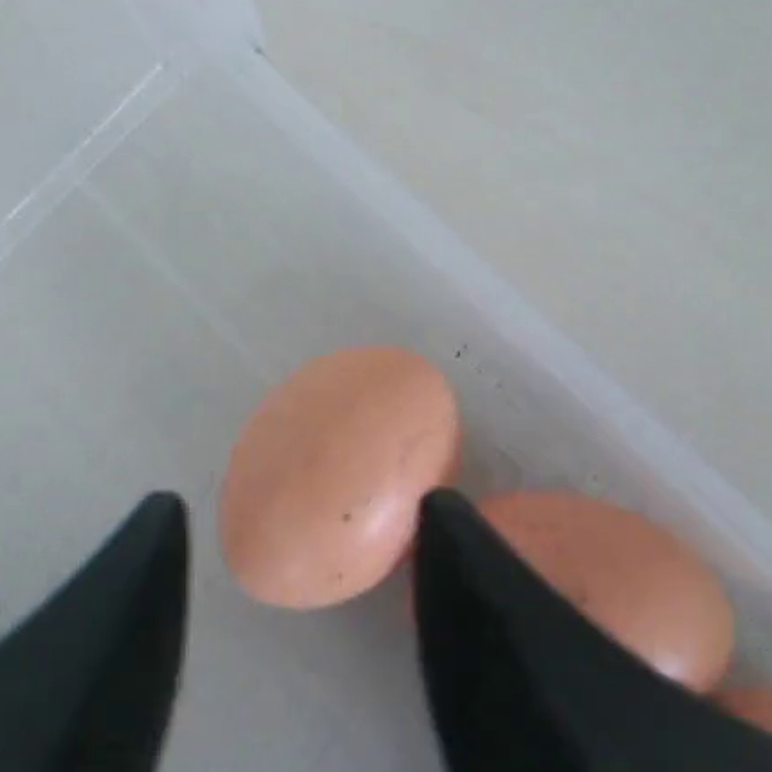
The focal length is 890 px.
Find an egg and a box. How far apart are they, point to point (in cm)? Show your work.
Egg: pixel (341, 450), depth ≈ 16.6 cm
Box: pixel (26, 282), depth ≈ 23.2 cm
Difference in the image plane ≈ 8.6 cm
Depth difference = 23.2 - 16.6 = 6.6 cm
Distance = √(difference in the image plane² + depth difference²) = √(8.6² + 6.6²) = 10.8 cm
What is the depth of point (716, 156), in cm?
21.5
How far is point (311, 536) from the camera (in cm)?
16.7
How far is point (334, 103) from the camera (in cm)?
23.2
